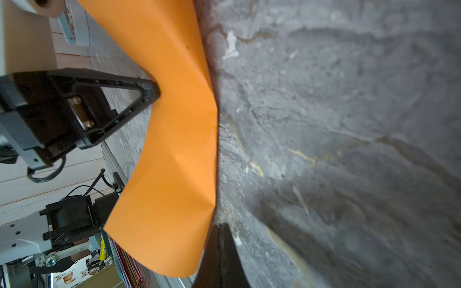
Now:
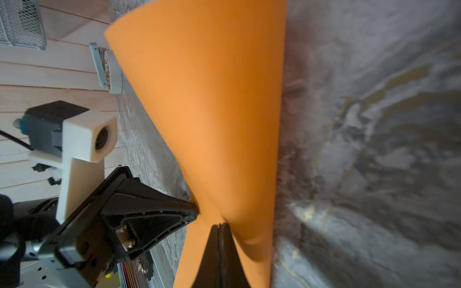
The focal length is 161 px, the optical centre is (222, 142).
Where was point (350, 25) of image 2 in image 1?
out of view
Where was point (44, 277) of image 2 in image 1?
[15, 234]
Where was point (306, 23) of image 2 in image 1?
out of view
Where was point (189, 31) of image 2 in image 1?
out of view
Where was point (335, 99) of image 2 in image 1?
out of view
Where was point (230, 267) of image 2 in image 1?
on the gripper
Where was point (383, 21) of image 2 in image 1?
out of view
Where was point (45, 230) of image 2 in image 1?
out of view
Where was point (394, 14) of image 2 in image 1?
out of view
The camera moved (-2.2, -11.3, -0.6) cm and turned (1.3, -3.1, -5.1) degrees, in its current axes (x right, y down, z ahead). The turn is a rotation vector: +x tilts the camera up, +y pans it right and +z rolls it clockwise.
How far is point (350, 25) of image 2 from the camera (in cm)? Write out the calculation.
Same point in image 1: out of view, so can't triangulate
Estimated depth ≈ 5.9 cm
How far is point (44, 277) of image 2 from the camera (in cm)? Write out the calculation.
Same point in image 1: (15, 234)
Lens distortion: small, but non-square pixels can throw off triangulation
Estimated depth ≈ 29.9 cm
